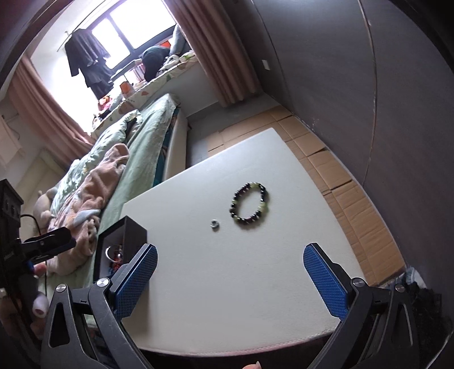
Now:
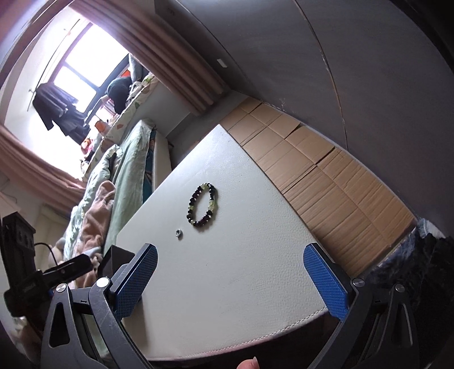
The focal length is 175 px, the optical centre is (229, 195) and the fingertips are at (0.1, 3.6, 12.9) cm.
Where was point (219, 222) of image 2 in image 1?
[268, 225]
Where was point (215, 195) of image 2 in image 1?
[266, 198]
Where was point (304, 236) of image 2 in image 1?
[350, 259]
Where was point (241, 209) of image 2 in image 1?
[295, 219]
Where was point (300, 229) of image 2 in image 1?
[349, 251]
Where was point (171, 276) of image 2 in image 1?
[197, 268]
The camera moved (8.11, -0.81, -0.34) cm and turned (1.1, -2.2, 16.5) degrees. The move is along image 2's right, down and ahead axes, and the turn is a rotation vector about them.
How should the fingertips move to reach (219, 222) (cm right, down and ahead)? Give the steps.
In image 1: (268, 225)
Lens distortion: small
With the camera's turn undone = (268, 225) rotated by (-1.1, 2.2, -16.5) degrees = (283, 215)
Shift in x = 283 - 219 = 64 px
Pixels from centre = 283 - 229 = 54 px
Depth = (focal length × move right - pixels from centre × move ahead) / shift = (175 × 8.11 - 54 × (-0.34)) / 64 = (1419.25 - (-18.36)) / 64 = 1437.61 / 64 = 22.5 cm
Right of the camera = (x - centre x) × depth / focal length = (219 - 229) × 22.5 / 175 = -1.3 cm
Down from the camera = (y - centre y) × depth / focal length = (222 - 195) × 22.5 / 175 = 3.5 cm
From the fingertips = (right, down, depth) - fingertips = (-1.3, 3.5, 22.5) - (0.1, 3.6, 12.9) = (-1.4, -0.1, 9.6) cm
Between the fingers? no
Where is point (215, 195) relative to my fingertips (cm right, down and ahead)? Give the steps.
In image 1: (266, 198)
Lens distortion: small
With the camera's turn undone = (266, 198) rotated by (-1.1, 2.2, -16.5) degrees = (273, 190)
Shift in x = 273 - 215 = 58 px
Pixels from centre = 273 - 229 = 44 px
Depth = (focal length × move right - pixels from centre × move ahead) / shift = (175 × 8.11 - 44 × (-0.34)) / 58 = (1419.25 - (-14.96)) / 58 = 1434.21 / 58 = 24.7 cm
Right of the camera = (x - centre x) × depth / focal length = (215 - 229) × 24.7 / 175 = -2.0 cm
Down from the camera = (y - centre y) × depth / focal length = (195 - 195) × 24.7 / 175 = 0.0 cm
From the fingertips = (right, down, depth) - fingertips = (-2.0, 0.0, 24.7) - (0.1, 3.6, 12.9) = (-2.1, -3.6, 11.8) cm
Between the fingers? no
